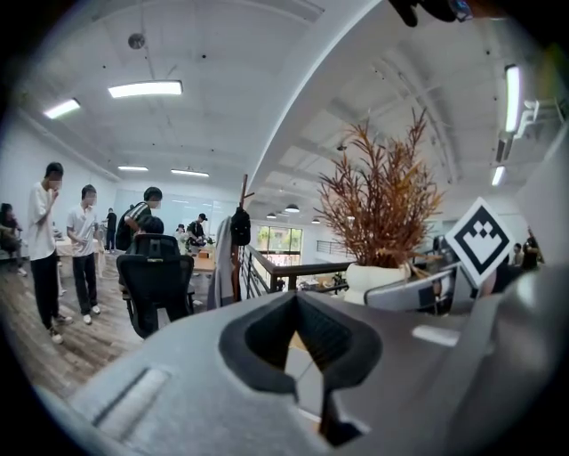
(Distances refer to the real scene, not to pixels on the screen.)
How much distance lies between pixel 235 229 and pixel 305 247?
638.4cm

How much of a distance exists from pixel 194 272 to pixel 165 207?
176.78 inches

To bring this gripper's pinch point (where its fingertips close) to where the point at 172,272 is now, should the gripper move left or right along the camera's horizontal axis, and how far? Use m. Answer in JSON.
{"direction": "left", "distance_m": 0.795}

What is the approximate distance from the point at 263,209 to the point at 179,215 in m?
4.027

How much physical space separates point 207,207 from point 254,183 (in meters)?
3.383

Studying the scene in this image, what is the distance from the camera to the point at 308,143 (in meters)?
3.349

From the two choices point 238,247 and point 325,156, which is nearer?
point 238,247

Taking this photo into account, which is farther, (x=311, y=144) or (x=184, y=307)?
(x=311, y=144)

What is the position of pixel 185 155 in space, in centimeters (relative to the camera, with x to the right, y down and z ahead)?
(-357.2, -241.8, 356.7)

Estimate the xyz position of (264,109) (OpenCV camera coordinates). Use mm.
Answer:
(-532, -2406, 2233)

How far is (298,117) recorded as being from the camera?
90.2 centimetres

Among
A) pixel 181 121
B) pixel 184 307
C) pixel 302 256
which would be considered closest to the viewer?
pixel 184 307

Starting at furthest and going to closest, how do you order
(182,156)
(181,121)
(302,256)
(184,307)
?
(302,256) > (182,156) > (181,121) > (184,307)

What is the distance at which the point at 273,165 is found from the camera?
172.9 centimetres

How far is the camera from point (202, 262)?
1.666 metres

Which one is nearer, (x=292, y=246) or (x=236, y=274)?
(x=236, y=274)

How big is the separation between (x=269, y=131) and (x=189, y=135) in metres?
2.261

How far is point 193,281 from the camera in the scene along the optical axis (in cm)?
254.7

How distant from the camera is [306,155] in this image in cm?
386.3

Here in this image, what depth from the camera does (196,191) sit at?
4.390 metres

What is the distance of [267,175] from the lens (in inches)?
81.80

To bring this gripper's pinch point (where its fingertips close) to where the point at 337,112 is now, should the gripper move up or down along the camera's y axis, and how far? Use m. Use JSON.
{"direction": "up", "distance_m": 2.205}

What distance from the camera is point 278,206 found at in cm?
710.2

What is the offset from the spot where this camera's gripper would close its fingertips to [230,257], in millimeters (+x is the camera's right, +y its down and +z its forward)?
(-471, 192, 868)

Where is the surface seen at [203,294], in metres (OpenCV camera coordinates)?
(-1.652, 1.293, 2.124)

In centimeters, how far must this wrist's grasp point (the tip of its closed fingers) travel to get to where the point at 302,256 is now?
714.4

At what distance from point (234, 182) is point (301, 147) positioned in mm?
2942
